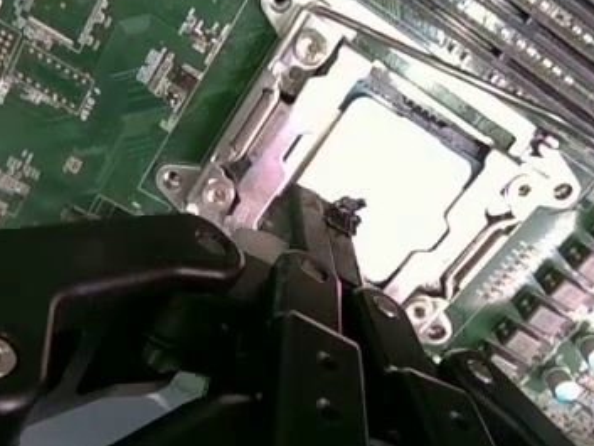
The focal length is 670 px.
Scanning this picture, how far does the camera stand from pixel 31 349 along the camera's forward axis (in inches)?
2.80

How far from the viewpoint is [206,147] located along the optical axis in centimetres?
18.4

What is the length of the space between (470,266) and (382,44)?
0.069 m

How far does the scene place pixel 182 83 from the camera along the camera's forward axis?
0.577ft

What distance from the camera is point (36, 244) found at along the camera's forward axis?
8.7 cm

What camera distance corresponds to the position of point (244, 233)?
13.4cm

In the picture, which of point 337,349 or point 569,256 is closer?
point 337,349

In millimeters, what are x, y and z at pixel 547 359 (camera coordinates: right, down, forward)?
(81, 44, 216)

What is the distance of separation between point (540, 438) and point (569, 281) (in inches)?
4.01

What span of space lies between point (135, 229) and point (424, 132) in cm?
9.6

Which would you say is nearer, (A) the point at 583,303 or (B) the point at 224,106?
(B) the point at 224,106

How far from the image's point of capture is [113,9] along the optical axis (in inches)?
6.64

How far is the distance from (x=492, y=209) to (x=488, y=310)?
0.035 metres

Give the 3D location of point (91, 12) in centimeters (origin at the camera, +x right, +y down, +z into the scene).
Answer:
(-5.2, -5.3, 16.9)

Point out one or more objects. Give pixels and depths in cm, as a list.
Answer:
- green motherboard (113, 53): 17.3 cm
- cpu cover (263, 143): 17.7 cm

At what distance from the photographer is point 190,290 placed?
0.107 meters

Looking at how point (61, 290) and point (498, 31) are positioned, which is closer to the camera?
point (61, 290)

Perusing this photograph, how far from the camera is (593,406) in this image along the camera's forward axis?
224 mm
